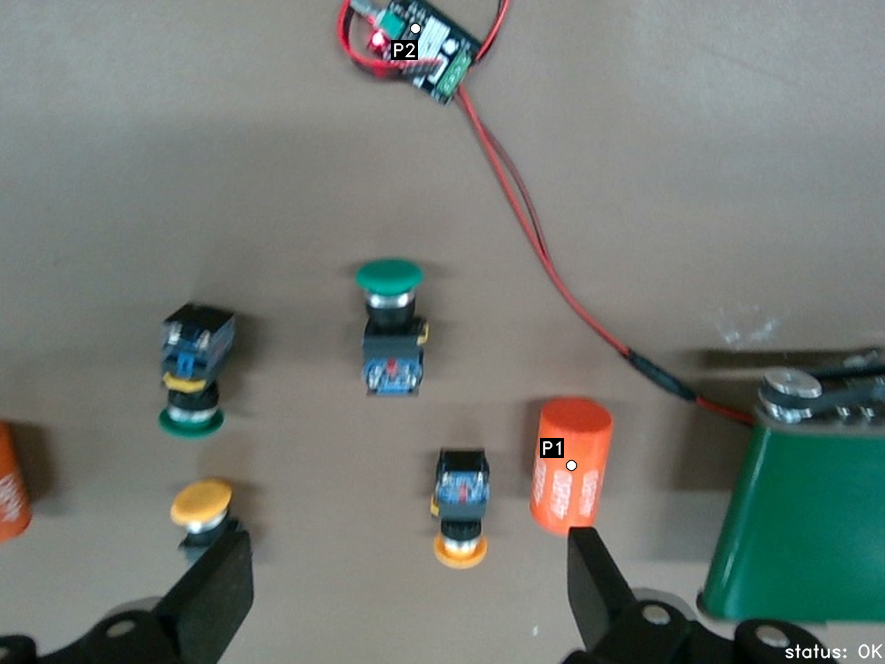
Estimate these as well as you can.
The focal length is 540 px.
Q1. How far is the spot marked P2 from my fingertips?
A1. 0.238 metres in a straight line.

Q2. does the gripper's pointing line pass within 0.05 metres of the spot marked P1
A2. nope

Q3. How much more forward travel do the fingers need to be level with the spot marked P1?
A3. That'd be 0.166 metres.

